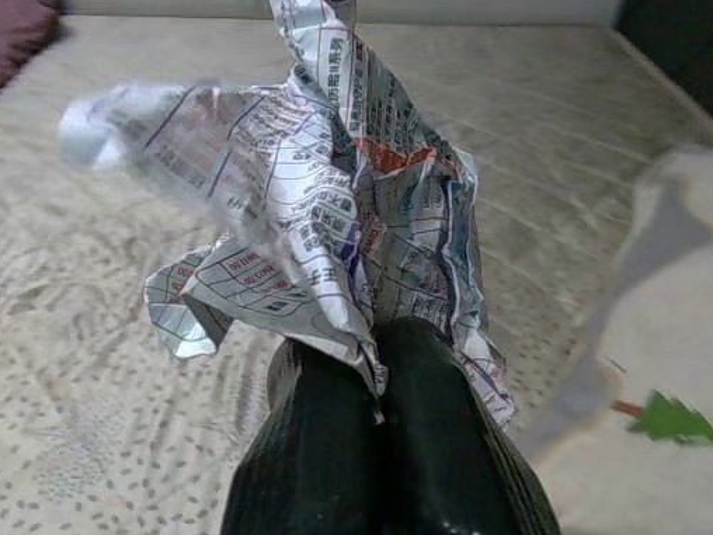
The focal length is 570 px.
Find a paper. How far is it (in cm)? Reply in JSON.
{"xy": [340, 198], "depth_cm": 9.2}
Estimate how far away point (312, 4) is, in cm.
10.3
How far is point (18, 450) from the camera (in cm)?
47.8
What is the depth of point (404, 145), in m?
0.121
